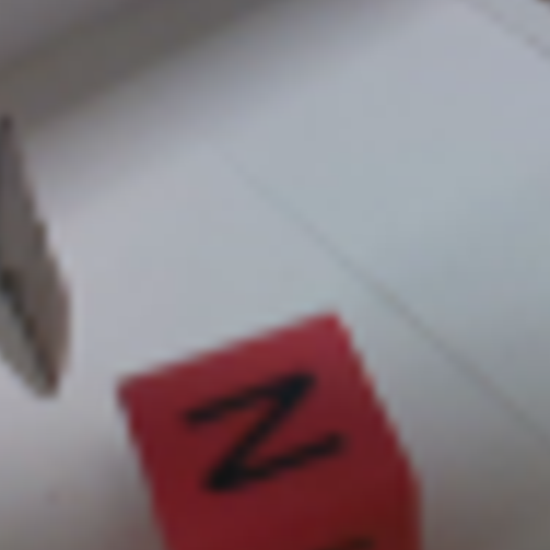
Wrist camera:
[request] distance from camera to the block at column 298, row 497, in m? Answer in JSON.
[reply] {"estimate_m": 0.155}
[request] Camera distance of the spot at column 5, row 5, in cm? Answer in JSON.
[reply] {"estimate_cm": 26.2}
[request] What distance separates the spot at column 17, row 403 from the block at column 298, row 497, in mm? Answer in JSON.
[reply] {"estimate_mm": 81}
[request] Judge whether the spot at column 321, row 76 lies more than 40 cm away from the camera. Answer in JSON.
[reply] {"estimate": false}
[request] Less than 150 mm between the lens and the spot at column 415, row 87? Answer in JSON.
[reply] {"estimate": false}
